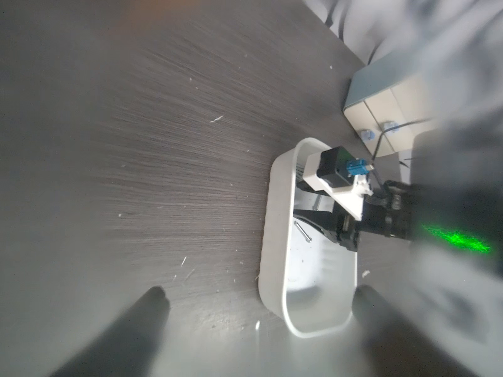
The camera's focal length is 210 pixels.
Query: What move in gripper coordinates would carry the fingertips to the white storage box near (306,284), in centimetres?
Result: Move 8.7 centimetres to the right, 20.6 centimetres down and 17.7 centimetres forward.
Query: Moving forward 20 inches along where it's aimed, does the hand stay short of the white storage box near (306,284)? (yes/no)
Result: no
